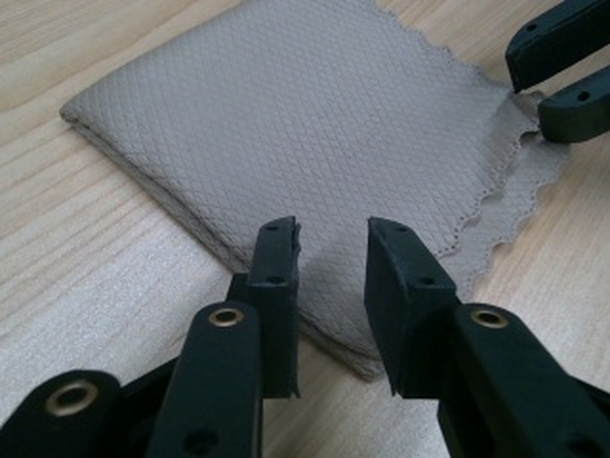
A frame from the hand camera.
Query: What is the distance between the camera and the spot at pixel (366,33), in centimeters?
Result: Roughly 17.3 centimeters
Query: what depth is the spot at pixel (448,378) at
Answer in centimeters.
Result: Roughly 7.1 centimeters
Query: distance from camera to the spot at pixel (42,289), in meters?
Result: Roughly 0.105 meters
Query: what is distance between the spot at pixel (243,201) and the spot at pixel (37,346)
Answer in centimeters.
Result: Roughly 6.5 centimeters
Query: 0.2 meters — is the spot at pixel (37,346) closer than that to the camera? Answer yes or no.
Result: Yes
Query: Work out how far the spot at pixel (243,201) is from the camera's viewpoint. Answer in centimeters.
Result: Roughly 12.4 centimeters
